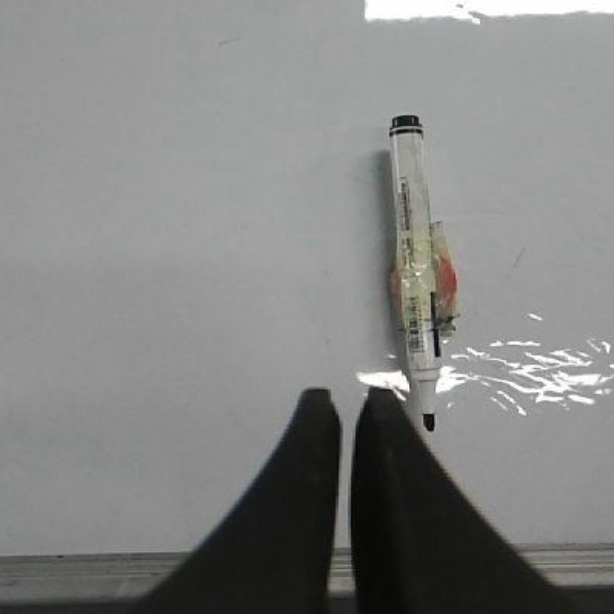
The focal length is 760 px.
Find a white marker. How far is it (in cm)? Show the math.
Position in the image: (414, 243)
Opposite edges: (401, 115), (431, 430)
Size in the image = √((431 − 401)² + (430 − 115)²) = 316 px
Real size ≈ 13.7 cm
Depth = focal length × real size ÷ size in the image = 760 × 13.7 ÷ 316 = 32.9 cm
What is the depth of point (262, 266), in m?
0.349
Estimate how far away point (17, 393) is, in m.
0.337
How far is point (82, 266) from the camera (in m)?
0.346
